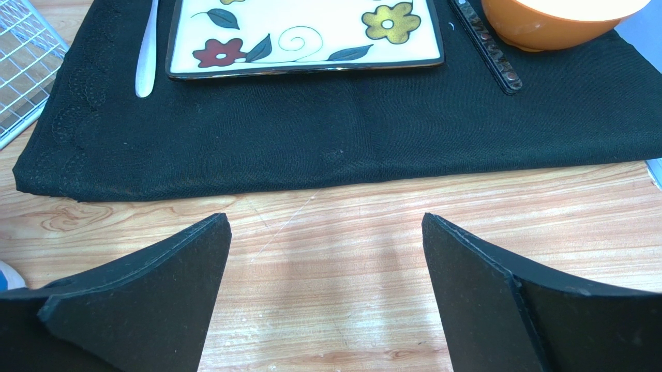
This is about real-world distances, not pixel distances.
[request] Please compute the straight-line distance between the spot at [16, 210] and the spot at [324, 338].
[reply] About 22.6 centimetres.
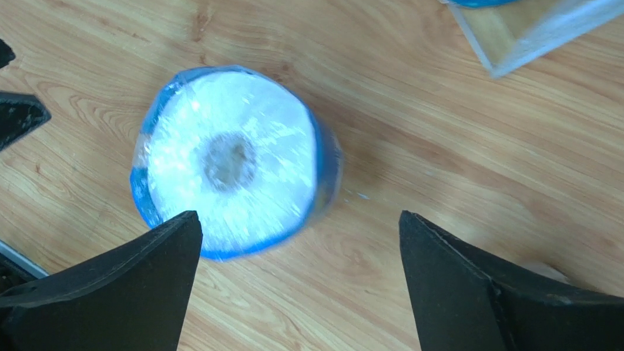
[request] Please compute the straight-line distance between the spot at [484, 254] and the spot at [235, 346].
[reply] About 28.5 centimetres.
